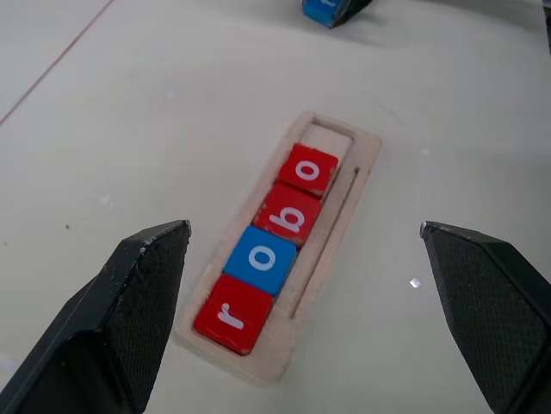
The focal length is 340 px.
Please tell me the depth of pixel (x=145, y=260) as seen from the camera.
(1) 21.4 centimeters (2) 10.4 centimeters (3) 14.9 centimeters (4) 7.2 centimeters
(4)
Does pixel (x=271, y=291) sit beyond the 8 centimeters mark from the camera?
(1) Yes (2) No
(1)
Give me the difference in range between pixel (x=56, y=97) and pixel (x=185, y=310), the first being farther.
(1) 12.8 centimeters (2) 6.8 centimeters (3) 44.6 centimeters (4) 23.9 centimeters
(2)
